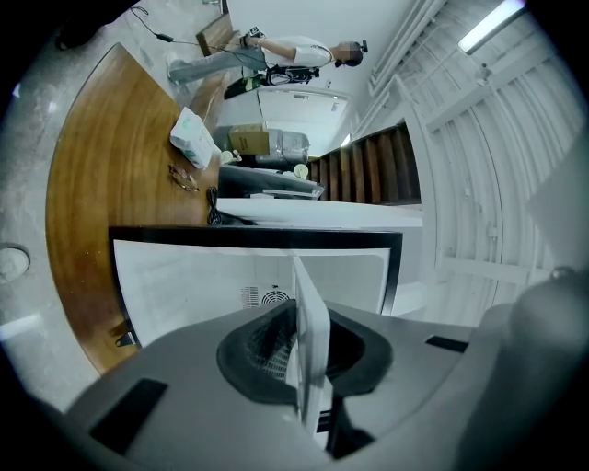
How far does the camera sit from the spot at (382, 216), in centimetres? 134.9 cm, roughly.
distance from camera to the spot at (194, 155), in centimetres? Looks like 33.8 cm.
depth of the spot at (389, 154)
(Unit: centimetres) About 174.0 cm.
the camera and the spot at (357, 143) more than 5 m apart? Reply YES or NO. NO
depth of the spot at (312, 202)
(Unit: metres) Maybe 1.253 m.
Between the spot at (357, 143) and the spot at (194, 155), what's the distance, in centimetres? About 267.7 cm.
